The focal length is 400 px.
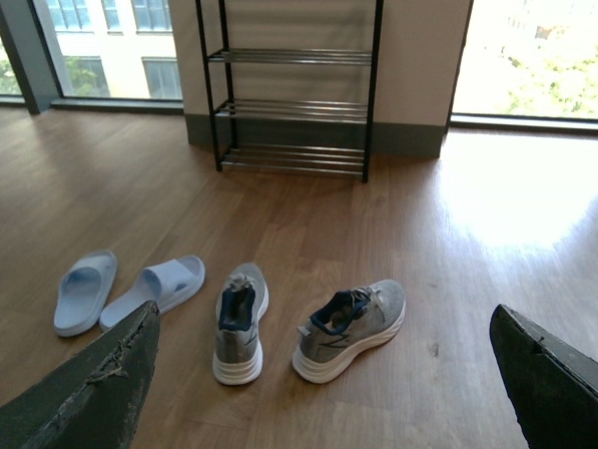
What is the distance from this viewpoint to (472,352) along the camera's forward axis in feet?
2.30

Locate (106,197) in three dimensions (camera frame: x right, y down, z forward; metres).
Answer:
(-0.566, -0.078, 1.161)

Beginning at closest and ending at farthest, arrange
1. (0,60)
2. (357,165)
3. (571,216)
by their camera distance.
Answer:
(571,216) < (357,165) < (0,60)

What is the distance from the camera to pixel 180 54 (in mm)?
1329

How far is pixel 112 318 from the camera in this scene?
75.0 cm

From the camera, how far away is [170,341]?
28.55 inches

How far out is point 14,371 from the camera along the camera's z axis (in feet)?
2.23

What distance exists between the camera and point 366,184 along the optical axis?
1228 mm

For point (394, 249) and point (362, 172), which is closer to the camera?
point (394, 249)

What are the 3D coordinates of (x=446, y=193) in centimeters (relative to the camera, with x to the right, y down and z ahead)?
(43.6, -9.1, 118.8)

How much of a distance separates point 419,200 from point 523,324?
1101 mm

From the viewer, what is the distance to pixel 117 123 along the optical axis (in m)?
1.70

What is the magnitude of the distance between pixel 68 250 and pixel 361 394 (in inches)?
29.79

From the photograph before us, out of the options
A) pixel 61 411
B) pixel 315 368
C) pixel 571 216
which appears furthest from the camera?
pixel 571 216

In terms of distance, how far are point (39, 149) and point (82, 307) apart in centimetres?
100.1

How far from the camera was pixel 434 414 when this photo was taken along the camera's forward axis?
2.006 feet

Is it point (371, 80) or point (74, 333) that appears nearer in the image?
point (74, 333)

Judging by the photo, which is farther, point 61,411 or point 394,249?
point 394,249

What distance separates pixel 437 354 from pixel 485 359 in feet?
0.26

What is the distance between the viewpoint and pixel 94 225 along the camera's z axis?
1.04 metres

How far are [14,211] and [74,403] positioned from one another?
4.211 ft

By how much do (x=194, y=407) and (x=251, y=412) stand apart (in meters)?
0.09

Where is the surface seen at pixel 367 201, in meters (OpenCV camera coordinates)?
(0.194, -0.065, 1.145)
